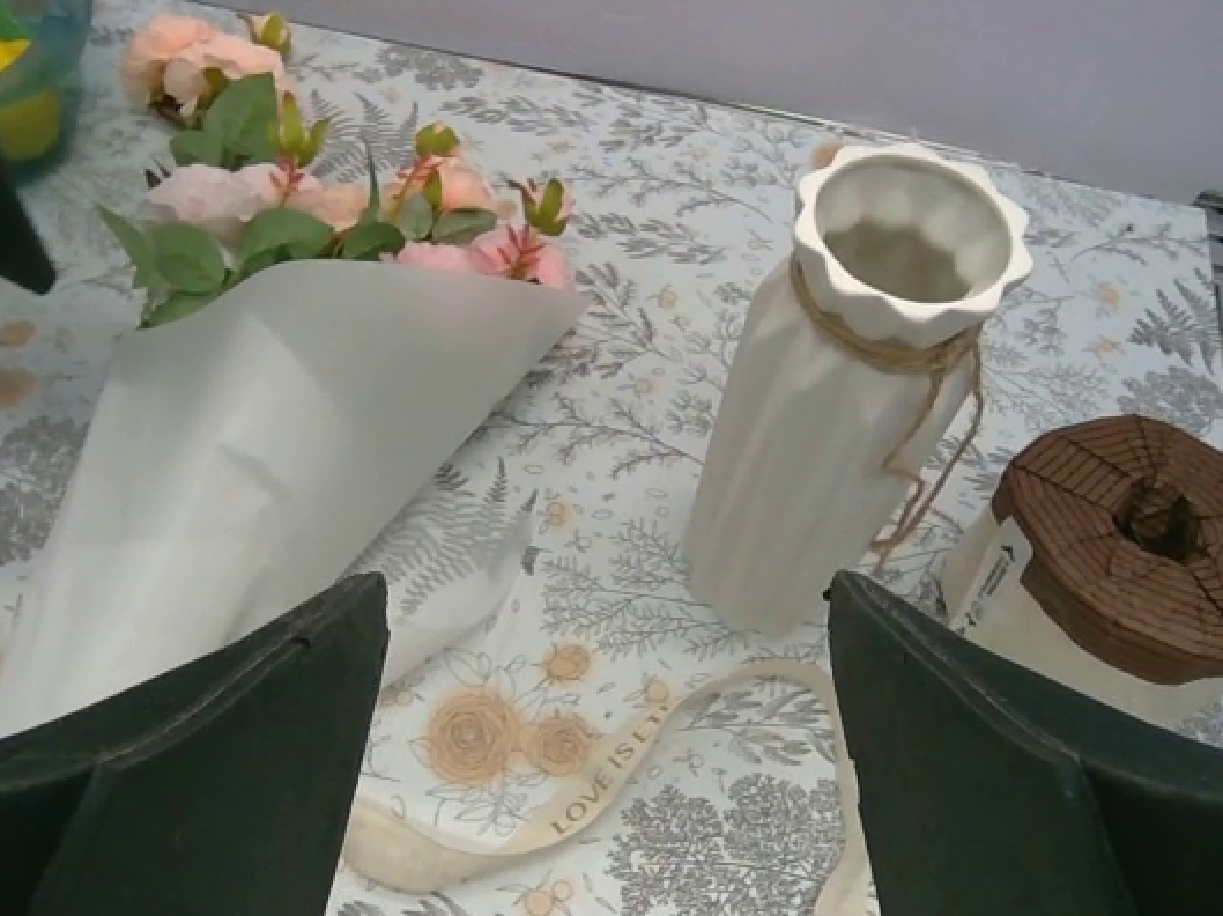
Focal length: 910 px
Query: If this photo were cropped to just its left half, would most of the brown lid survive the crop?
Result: no
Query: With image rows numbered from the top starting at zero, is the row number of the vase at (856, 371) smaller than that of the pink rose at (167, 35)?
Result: no
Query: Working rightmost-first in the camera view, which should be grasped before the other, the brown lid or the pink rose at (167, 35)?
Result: the brown lid
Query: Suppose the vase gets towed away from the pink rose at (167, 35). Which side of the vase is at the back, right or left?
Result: left
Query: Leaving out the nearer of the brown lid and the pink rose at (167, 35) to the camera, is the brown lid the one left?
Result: no
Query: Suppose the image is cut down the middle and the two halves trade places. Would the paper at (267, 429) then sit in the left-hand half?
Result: no
